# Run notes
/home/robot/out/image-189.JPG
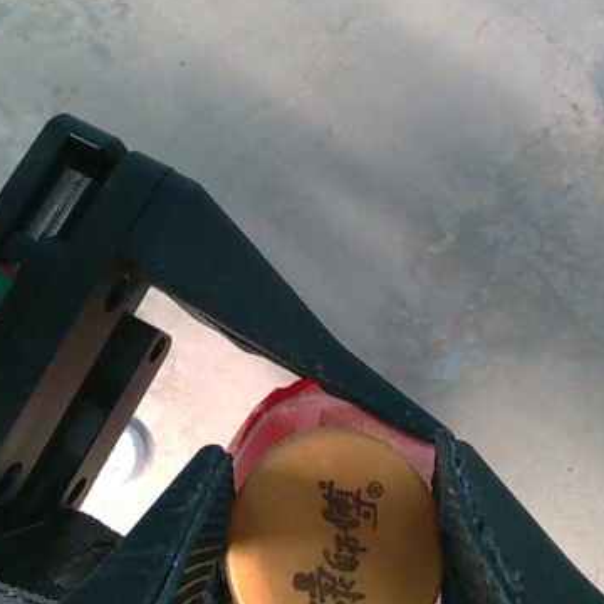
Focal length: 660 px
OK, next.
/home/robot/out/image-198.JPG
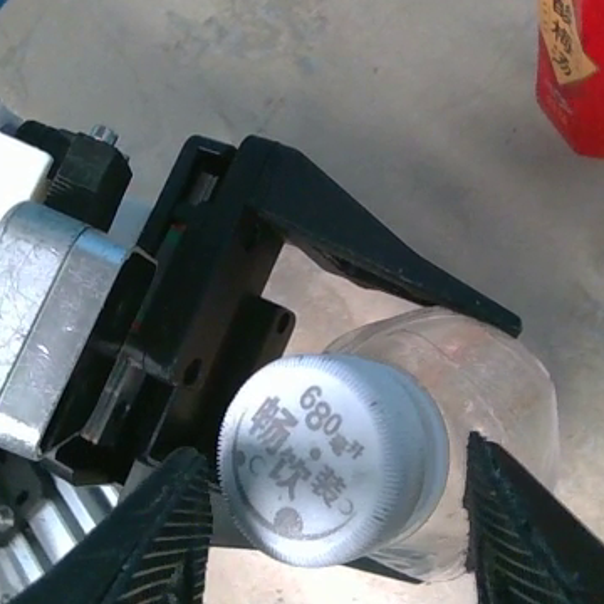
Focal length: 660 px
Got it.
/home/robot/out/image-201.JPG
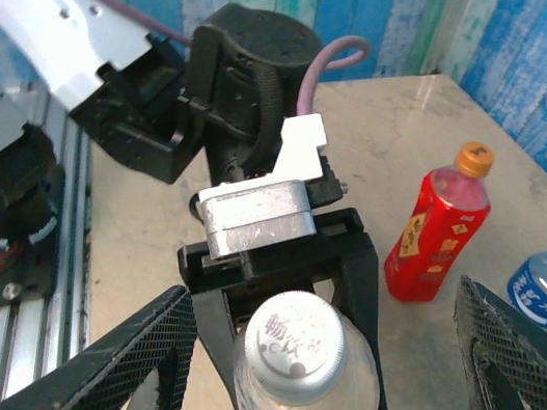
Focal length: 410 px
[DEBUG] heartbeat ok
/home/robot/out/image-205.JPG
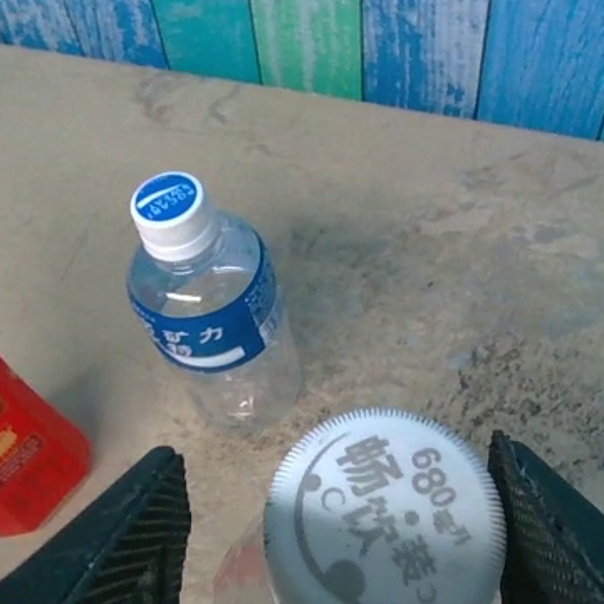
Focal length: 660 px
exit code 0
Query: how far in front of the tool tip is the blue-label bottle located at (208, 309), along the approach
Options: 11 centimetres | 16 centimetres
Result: 16 centimetres
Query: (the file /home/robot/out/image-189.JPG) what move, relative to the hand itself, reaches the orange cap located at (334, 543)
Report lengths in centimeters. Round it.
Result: Left by 0 centimetres, down by 0 centimetres, back by 1 centimetre
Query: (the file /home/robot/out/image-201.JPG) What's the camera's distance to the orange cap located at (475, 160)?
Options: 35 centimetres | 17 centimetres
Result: 35 centimetres
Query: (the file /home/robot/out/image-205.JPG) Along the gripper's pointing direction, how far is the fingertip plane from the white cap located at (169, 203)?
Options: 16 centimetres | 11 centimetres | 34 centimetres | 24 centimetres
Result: 16 centimetres
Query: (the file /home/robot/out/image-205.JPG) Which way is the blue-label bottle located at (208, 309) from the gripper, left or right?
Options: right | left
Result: left
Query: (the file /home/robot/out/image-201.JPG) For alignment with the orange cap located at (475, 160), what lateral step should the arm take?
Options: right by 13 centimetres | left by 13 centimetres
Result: right by 13 centimetres
